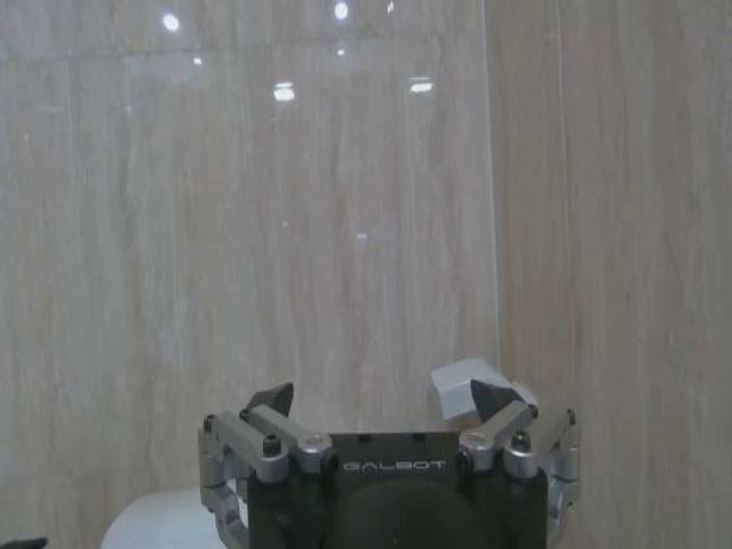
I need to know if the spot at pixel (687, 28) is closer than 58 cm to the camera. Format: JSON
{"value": true}

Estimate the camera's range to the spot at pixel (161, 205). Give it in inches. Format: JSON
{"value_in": 27.3}

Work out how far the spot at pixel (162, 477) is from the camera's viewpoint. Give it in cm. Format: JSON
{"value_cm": 71.2}

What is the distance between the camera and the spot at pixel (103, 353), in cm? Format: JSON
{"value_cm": 70.3}

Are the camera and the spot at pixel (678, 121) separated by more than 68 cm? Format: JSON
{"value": false}

